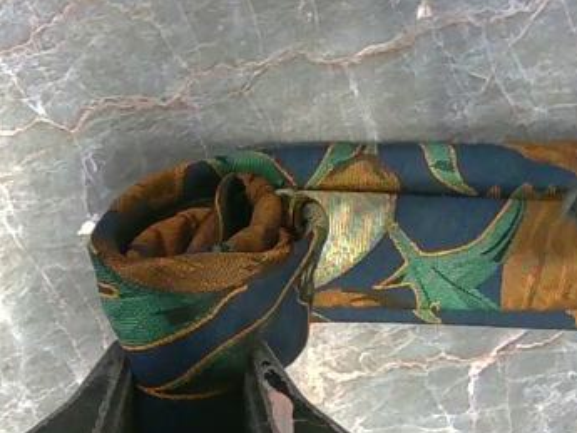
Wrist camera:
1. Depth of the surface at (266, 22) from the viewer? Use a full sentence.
From the viewpoint of this photo, the surface at (266, 22) is 19 cm away.
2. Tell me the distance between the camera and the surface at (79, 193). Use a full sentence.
Relative to the camera, the surface at (79, 193) sits at a depth of 19 cm.
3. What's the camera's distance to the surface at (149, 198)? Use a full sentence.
The photo places the surface at (149, 198) at a depth of 15 cm.
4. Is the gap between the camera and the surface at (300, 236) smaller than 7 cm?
nope
